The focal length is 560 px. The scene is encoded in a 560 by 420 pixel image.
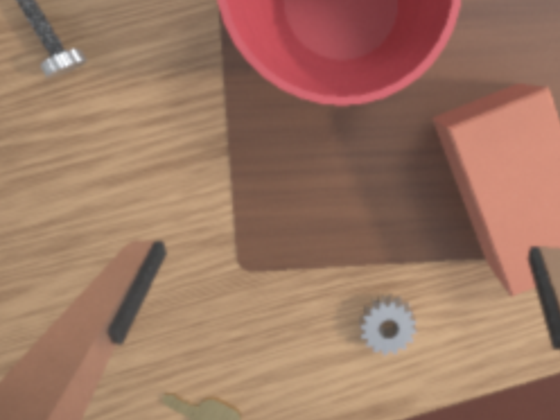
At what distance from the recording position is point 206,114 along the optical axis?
29.5 cm

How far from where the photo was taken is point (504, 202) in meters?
0.245

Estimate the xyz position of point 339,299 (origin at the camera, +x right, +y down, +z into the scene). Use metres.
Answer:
(0.034, 0.049, 0.315)

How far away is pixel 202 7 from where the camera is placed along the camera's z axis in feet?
0.923

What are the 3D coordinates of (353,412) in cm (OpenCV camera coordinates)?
(4.4, 11.5, 33.3)

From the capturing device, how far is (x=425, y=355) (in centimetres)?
31.9

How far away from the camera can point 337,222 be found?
303 mm

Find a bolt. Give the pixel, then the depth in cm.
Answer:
[48, 37], 28.2 cm

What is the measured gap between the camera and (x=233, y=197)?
1.000 feet

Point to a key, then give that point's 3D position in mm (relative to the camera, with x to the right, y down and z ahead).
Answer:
(206,418), at (-37, 114, 338)

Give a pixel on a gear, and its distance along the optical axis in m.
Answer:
[387,335], 0.309 m

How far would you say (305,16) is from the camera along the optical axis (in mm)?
272

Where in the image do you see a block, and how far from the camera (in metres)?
[518,181], 0.241 metres

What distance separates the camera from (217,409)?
33.6 centimetres
